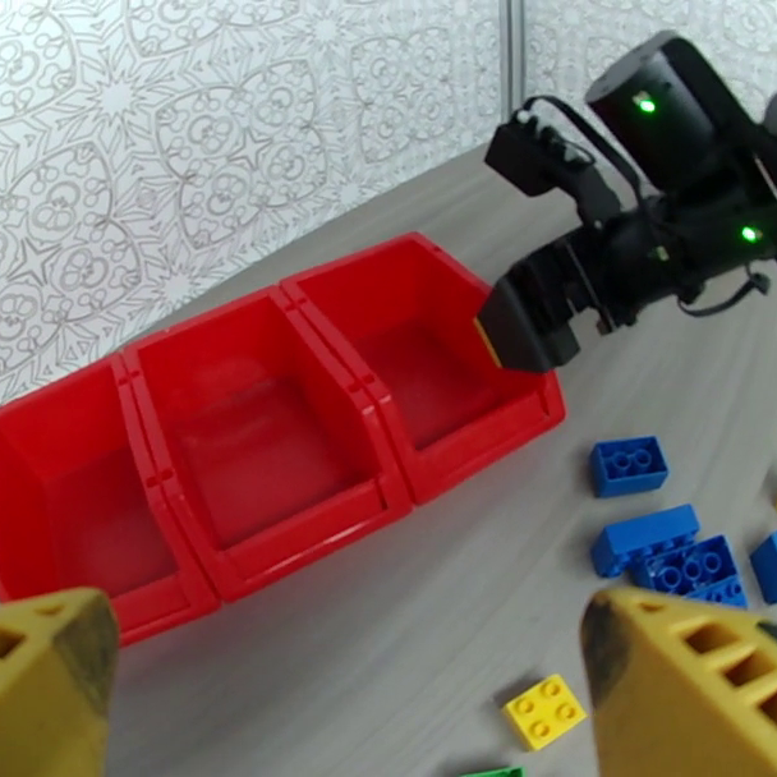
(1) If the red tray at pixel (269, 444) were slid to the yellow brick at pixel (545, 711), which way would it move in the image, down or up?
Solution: down
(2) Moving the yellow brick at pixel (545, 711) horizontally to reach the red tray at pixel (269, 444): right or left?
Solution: left
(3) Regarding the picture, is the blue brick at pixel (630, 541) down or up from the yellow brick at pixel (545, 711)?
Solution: up
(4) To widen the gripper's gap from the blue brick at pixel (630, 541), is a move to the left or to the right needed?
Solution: left
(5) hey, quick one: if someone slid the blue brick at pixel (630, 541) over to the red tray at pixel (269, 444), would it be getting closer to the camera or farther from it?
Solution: farther
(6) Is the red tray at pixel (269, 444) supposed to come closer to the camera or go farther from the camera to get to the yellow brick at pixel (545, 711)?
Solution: closer
